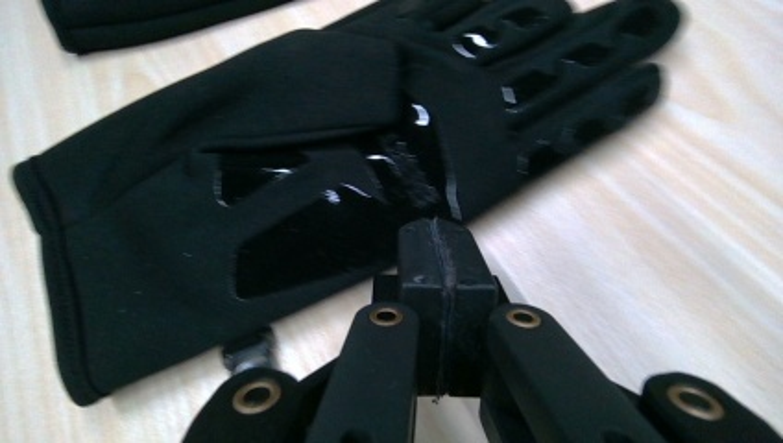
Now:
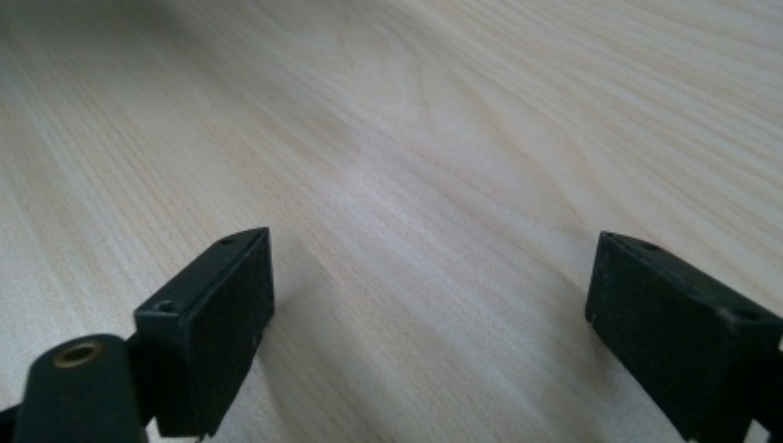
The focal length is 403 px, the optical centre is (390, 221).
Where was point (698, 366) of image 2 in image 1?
on the gripper
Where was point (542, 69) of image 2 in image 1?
out of view
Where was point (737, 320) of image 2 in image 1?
on the gripper
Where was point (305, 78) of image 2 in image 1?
out of view
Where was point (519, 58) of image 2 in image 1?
out of view
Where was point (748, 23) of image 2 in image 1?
out of view
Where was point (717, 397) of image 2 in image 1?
on the gripper
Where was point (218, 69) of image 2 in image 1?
out of view
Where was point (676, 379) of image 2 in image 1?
on the gripper
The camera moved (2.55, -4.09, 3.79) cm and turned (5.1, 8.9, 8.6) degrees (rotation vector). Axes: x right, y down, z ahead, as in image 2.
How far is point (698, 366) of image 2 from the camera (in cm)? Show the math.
In image 1: it moves with the camera, so can't triangulate
Depth ~ 6.0 cm
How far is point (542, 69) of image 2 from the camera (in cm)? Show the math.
In image 1: out of view, so can't triangulate
Depth ~ 14.6 cm
